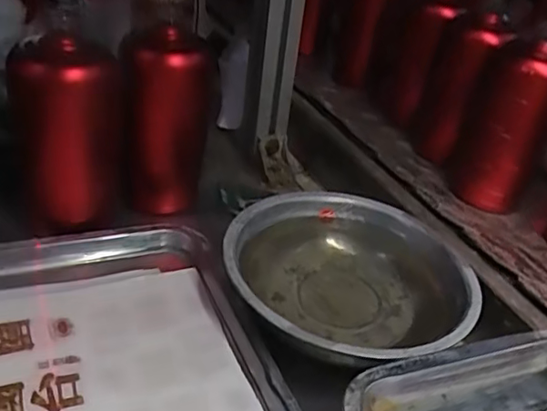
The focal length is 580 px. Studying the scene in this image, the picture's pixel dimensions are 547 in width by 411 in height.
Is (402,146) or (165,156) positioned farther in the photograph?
(402,146)

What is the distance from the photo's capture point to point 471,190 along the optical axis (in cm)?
62.5

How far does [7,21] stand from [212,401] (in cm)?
60.6

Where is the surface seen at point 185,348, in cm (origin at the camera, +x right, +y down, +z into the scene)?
(-6.4, 10.3, 41.8)

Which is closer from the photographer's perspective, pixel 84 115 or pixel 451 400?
pixel 451 400

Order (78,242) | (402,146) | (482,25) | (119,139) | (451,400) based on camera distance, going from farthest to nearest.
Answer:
(402,146) > (482,25) > (119,139) > (78,242) > (451,400)

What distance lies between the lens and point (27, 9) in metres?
0.70

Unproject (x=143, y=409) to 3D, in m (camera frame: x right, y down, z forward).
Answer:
(-0.084, 0.132, 0.375)

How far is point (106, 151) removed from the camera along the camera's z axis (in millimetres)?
560

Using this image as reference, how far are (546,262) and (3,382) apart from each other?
18.79 inches

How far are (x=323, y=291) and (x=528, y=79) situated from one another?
0.936 ft

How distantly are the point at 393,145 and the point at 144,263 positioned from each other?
386 millimetres

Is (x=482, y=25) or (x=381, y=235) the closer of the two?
(x=381, y=235)

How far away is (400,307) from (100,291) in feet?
0.81

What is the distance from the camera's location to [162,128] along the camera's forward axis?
0.55 m

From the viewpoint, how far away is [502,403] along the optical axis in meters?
0.37

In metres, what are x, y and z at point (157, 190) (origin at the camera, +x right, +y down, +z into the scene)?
(-0.126, -0.016, 0.635)

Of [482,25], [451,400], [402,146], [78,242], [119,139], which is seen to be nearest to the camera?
[451,400]

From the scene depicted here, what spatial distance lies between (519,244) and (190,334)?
1.132ft

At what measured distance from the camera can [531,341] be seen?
402 millimetres

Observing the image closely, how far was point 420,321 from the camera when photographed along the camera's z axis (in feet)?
1.56

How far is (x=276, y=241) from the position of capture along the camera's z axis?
50.9 centimetres

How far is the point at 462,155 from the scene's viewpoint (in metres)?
0.62
